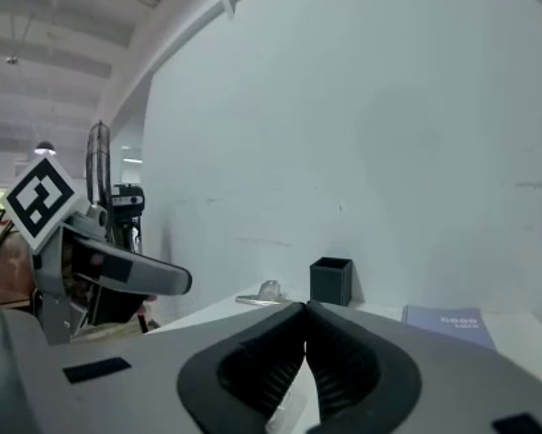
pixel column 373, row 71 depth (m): 0.437
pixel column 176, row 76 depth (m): 1.179
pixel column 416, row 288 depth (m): 0.415
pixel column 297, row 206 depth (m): 0.619
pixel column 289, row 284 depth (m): 0.655
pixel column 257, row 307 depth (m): 0.539
